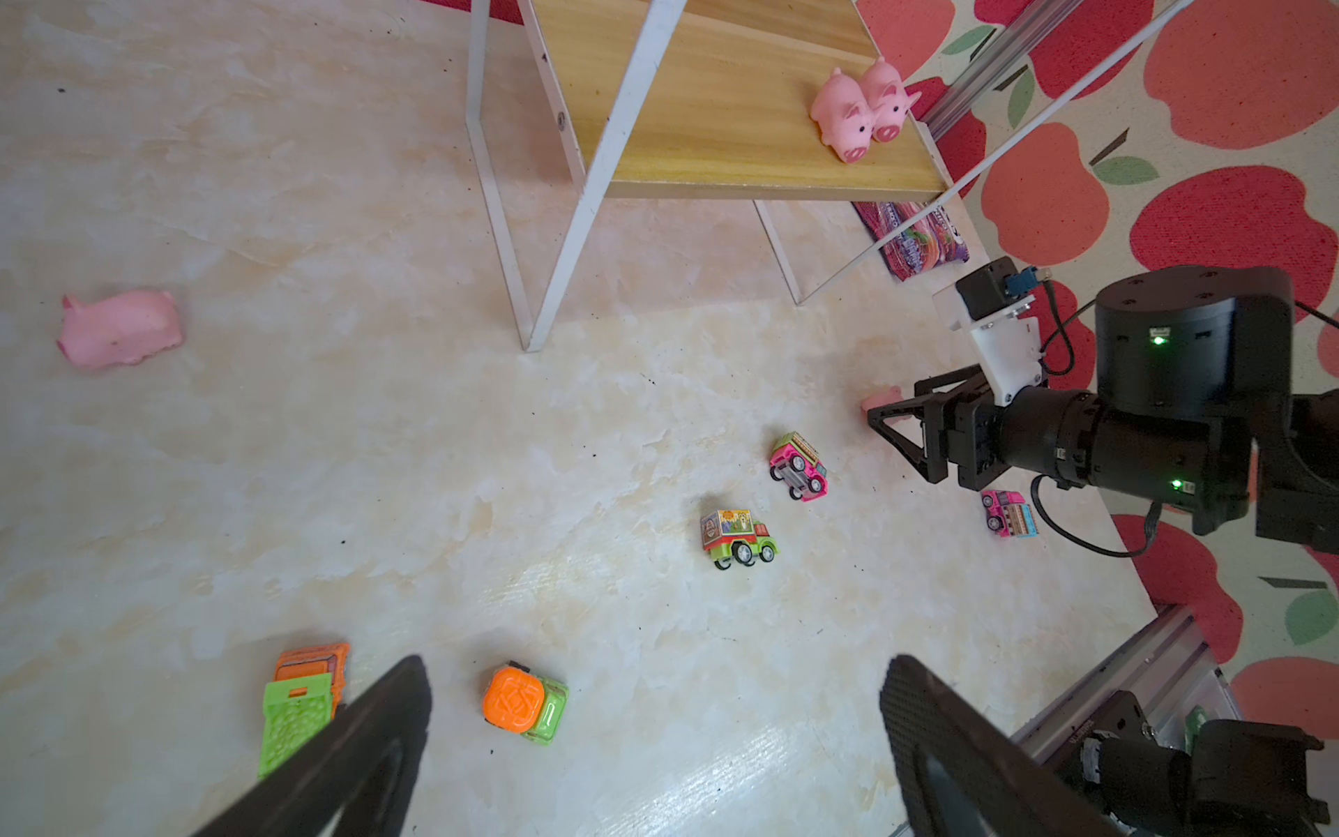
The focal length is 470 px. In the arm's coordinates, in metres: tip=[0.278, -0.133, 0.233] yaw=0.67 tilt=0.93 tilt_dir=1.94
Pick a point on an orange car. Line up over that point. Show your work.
Orange car: at (525, 703)
Going straight down, the gripper lands at: (518, 644)
Offset right in the picture ≈ 0.002 m
Offset up in the picture ≈ -0.025 m
Picture right, in the arm's axes = (cos(yaw), sin(yaw)) = (cos(0.67), sin(0.67)) = (0.784, 0.621)
Picture up, in the arm's axes = (-sin(yaw), cos(yaw)) = (-0.621, 0.784)
Move = offset right · picture right + offset up · picture up = 0.002 · (0.784, 0.621) + (-0.025) · (-0.621, 0.784) = (0.017, -0.018) m
Goal = tip + move = (0.278, -0.133) + (0.017, -0.018) = (0.295, -0.151) m
Distance to move = √(0.017² + (-0.018)²) = 0.025 m
Lined up to begin with (within 0.02 m)? 0.025 ≥ 0.02, so no
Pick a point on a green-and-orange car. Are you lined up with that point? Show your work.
Green-and-orange car: at (304, 696)
Going straight down, the gripper lands at: (518, 644)
Offset right in the picture ≈ -0.098 m
Offset up in the picture ≈ -0.018 m
Picture right, in the arm's axes = (cos(yaw), sin(yaw)) = (cos(0.67), sin(0.67)) = (0.784, 0.621)
Picture up, in the arm's axes = (-sin(yaw), cos(yaw)) = (-0.621, 0.784)
Move = offset right · picture right + offset up · picture up = -0.098 · (0.784, 0.621) + (-0.018) · (-0.621, 0.784) = (-0.066, -0.075) m
Goal = tip + move = (0.278, -0.133) + (-0.066, -0.075) = (0.212, -0.208) m
Distance to move = √((-0.066)² + (-0.075)²) = 0.100 m
Lined up (within 0.02 m)? 0.100 ≥ 0.02, so no
